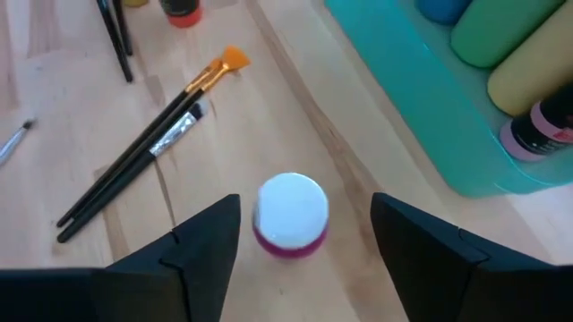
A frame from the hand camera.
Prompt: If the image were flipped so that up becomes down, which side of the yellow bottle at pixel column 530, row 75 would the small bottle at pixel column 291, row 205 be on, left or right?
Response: left

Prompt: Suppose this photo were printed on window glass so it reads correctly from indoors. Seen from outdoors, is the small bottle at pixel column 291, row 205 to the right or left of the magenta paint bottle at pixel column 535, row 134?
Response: right

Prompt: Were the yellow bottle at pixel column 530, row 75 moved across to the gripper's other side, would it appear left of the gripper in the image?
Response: yes

